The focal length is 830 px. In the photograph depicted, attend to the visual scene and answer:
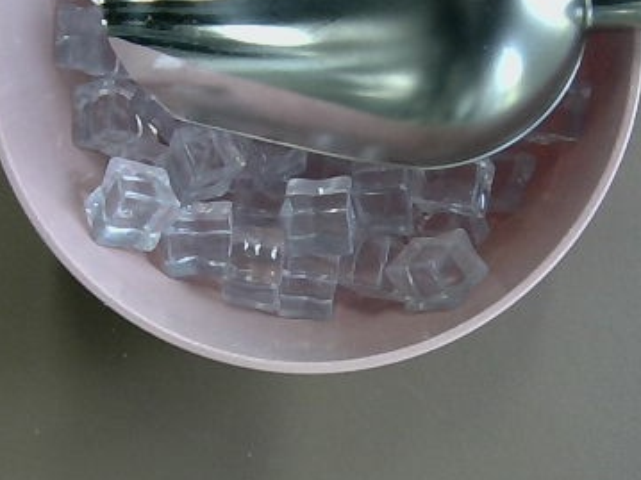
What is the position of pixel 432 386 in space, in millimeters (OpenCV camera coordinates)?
(47, 61, 339)

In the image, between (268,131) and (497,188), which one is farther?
(497,188)

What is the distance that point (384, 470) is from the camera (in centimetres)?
33.7

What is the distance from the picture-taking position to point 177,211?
288mm

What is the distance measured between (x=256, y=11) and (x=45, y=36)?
3.21 inches

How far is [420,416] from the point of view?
0.339 m

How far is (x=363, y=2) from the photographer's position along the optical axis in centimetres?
24.1

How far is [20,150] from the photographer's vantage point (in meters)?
0.262

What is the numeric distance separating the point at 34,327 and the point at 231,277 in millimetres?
104

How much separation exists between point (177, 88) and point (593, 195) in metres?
0.136

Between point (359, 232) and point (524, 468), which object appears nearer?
point (359, 232)

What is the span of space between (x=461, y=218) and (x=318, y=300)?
0.191 feet

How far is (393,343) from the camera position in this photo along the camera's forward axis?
25.6 cm

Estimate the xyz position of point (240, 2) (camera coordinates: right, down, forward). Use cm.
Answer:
(-2.4, -7.0, 25.2)

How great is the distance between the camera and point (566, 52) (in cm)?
23.9

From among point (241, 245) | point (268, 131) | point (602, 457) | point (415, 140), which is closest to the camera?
point (415, 140)

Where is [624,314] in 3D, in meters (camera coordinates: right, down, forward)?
(0.126, 0.031, 0.339)

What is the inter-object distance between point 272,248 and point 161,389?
0.301 ft

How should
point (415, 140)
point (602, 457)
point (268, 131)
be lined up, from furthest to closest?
point (602, 457) → point (268, 131) → point (415, 140)

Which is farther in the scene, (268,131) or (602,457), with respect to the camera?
(602,457)

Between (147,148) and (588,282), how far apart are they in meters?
0.185

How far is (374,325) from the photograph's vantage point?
0.287 m

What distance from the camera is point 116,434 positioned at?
34.2 centimetres
